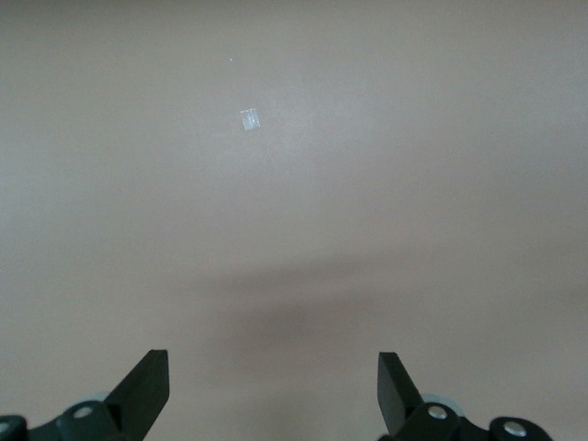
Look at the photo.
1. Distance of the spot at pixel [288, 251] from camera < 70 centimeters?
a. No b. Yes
b
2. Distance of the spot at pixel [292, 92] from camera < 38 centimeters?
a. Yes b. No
b
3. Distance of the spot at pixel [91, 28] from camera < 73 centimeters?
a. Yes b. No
a
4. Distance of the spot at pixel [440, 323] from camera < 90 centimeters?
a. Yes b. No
a
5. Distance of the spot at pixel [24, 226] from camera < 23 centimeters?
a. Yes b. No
b
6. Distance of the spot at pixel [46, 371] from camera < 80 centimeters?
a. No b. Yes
b
